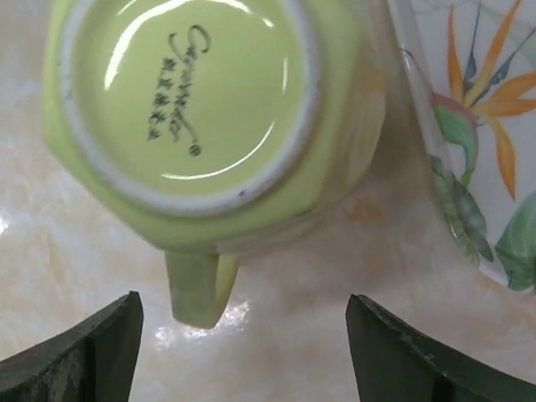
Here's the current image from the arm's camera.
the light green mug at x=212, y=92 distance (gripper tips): 8 centimetres
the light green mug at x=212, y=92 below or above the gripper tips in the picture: above
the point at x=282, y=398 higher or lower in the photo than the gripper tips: lower
